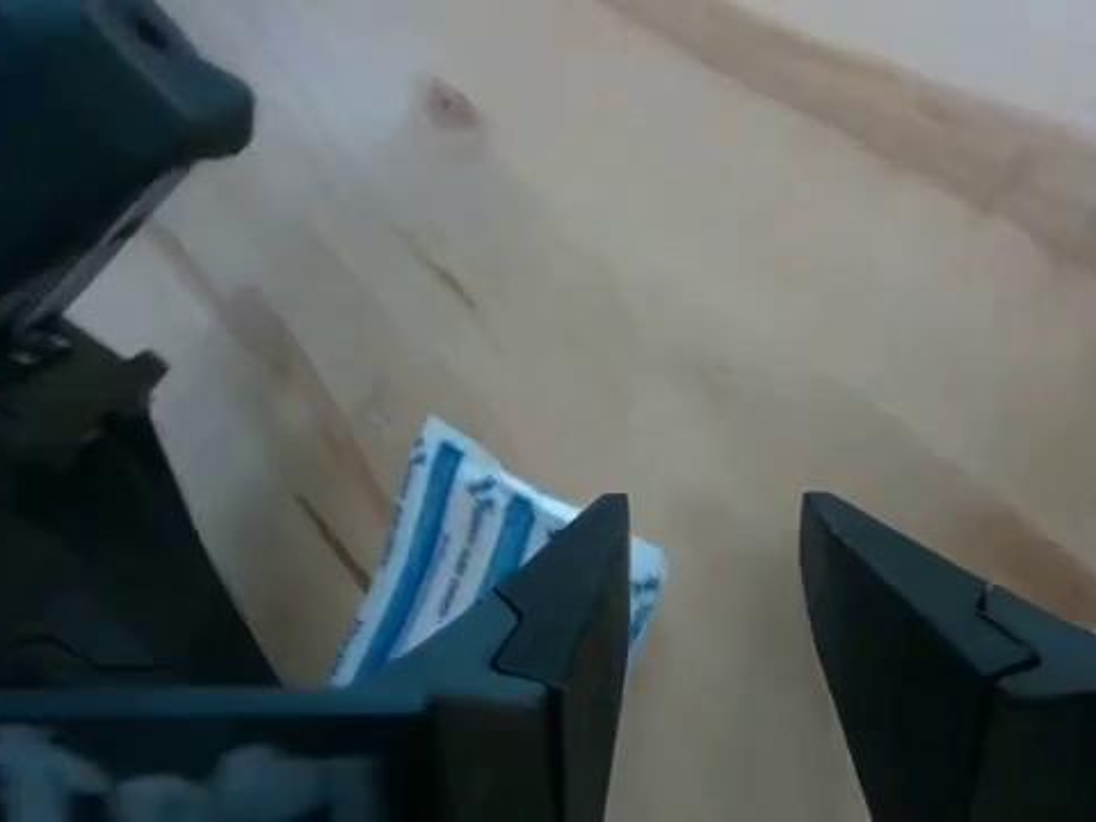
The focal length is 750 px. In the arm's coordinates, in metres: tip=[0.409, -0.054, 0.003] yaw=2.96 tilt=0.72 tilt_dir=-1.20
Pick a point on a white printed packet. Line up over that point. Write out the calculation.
White printed packet: at (478, 521)
Where the gripper would land: (755, 539)
Error right in the picture ≈ -0.053 m
Error up in the picture ≈ 0.005 m
Picture right, in the arm's axes = (cos(yaw), sin(yaw)) = (cos(2.96), sin(2.96)) = (-0.984, 0.181)
Picture up, in the arm's axes = (-sin(yaw), cos(yaw)) = (-0.181, -0.984)
Move = error right × picture right + error up × picture up = -0.053 × (-0.984, 0.181) + 0.005 × (-0.181, -0.984) = (0.051, -0.015) m
Goal = tip + move = (0.409, -0.054) + (0.051, -0.015) = (0.460, -0.069) m
Distance to move = √(0.051² + (-0.015)²) = 0.053 m
Lined up to begin with (within 0.02 m)? 0.053 ≥ 0.02, so no
